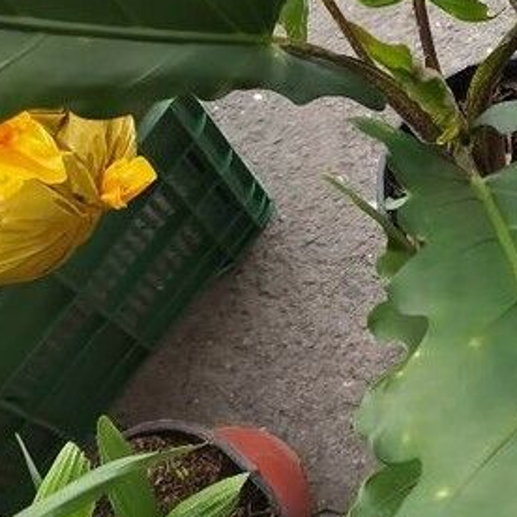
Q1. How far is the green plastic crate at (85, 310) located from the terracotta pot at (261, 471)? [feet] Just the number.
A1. 0.8

